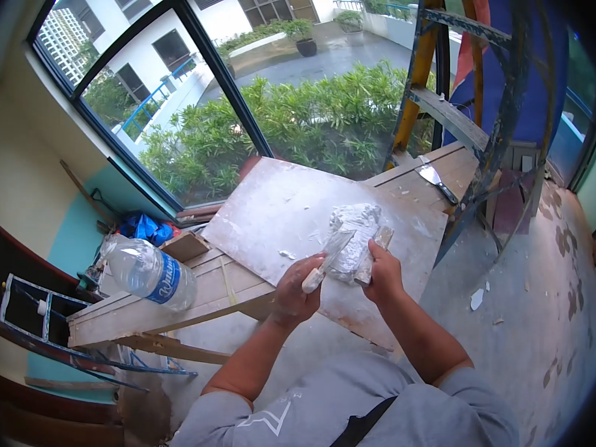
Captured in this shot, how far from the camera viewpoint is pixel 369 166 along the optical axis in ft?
5.72

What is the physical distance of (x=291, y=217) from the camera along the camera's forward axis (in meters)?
0.75

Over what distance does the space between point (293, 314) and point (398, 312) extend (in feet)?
0.61

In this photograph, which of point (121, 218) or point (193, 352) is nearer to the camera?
point (193, 352)

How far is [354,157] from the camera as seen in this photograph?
1806 millimetres

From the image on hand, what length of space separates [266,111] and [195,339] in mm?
2012

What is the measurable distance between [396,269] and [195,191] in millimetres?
2237

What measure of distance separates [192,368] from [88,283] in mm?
1189

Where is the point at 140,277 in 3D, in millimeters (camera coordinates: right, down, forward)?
(-496, 173, 584)

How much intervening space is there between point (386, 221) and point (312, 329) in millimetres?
982

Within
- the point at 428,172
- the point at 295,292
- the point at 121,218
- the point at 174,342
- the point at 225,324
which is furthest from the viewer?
the point at 121,218

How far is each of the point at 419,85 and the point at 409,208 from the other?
444 mm

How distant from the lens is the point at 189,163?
207.8 cm

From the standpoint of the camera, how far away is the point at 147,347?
705mm

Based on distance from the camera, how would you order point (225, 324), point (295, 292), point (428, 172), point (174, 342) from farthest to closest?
point (225, 324) → point (174, 342) → point (428, 172) → point (295, 292)

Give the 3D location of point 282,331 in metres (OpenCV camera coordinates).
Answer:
(-0.026, 0.200, 0.391)

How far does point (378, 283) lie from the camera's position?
384mm

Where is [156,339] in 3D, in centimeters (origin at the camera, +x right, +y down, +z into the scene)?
(-56.2, 47.2, 70.4)

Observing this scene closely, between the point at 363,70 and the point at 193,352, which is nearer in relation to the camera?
the point at 193,352

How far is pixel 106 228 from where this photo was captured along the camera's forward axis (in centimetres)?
163.9

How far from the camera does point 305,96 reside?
1.80m

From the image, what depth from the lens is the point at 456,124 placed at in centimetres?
48.7

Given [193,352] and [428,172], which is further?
[193,352]
